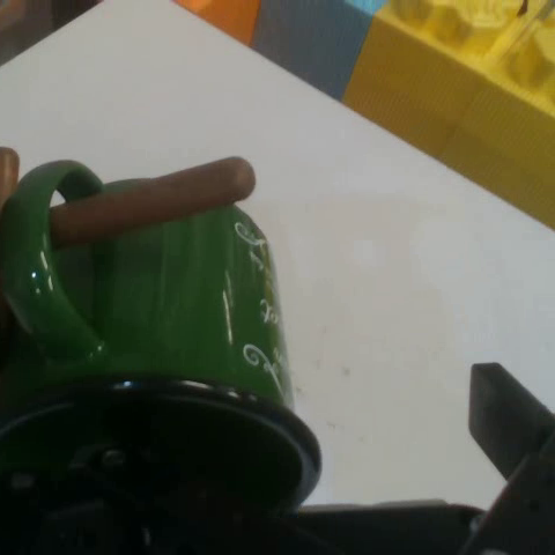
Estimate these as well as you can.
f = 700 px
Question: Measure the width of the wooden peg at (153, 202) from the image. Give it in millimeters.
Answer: 10 millimeters

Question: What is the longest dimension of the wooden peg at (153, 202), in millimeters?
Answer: 45 millimeters

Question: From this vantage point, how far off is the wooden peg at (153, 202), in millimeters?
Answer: 148 millimeters

